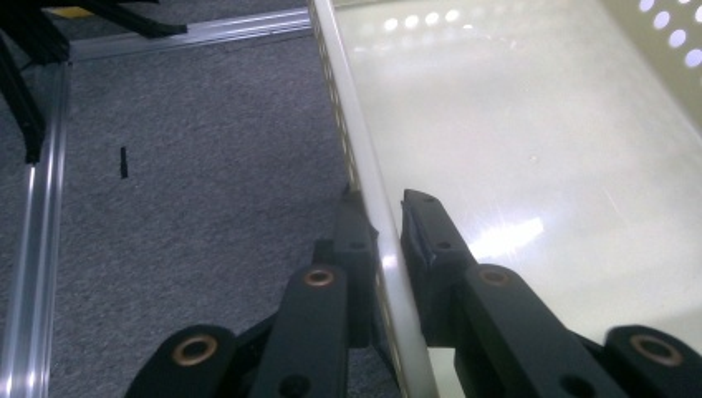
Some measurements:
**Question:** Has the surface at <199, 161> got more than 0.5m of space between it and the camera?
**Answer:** Yep

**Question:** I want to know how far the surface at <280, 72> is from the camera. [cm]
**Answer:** It's about 104.4cm away.

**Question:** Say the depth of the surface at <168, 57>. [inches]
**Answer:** 41.6in or so.

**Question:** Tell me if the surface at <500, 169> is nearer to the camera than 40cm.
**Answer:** Yep

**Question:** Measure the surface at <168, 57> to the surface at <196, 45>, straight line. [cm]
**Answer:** Around 8.9cm.

